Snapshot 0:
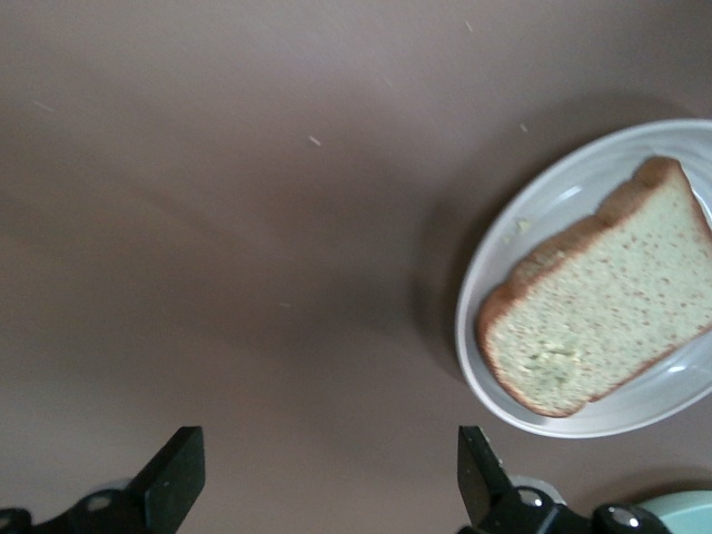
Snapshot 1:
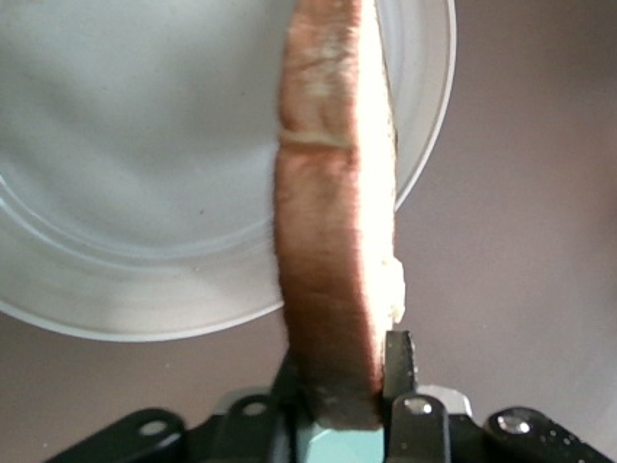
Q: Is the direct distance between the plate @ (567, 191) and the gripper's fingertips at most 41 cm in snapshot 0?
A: Yes
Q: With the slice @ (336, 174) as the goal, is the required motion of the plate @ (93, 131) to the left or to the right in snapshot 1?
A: Right
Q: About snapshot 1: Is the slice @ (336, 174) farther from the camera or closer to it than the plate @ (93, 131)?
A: Closer
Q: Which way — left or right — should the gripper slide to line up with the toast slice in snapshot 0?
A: Right
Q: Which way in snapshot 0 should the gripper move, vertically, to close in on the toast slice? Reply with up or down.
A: Up
